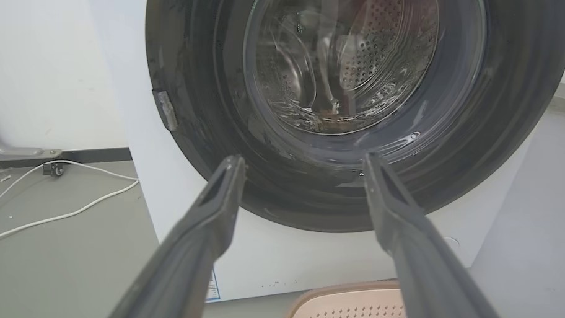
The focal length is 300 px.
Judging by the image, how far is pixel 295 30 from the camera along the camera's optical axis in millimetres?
393

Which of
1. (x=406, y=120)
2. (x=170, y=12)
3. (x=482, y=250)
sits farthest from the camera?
(x=482, y=250)

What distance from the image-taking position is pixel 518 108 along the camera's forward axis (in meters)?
0.380

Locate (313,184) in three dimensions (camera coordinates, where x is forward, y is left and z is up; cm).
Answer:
(45.3, -4.7, -3.8)

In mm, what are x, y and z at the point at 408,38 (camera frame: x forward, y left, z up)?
(410, -180, 173)

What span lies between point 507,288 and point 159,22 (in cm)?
81.9

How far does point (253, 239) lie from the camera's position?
1.765 ft

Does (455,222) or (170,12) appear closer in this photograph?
(170,12)

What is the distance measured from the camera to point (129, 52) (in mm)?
352

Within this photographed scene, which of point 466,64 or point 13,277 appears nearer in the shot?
point 466,64

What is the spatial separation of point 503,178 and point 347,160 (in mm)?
302

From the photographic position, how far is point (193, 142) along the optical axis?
0.390 meters

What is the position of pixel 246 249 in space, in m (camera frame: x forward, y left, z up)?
(0.551, 0.062, -0.159)

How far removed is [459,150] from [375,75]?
0.168 meters

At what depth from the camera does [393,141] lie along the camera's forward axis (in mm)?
463

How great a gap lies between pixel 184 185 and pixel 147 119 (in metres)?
0.111

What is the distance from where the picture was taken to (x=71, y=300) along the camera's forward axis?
68.7 centimetres

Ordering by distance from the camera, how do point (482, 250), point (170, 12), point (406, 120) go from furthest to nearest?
point (482, 250) → point (406, 120) → point (170, 12)

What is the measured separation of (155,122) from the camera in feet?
1.316

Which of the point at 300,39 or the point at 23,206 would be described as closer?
the point at 300,39

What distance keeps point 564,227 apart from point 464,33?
2.460 feet

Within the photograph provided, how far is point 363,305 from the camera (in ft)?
1.682

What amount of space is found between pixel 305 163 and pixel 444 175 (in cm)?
21.3
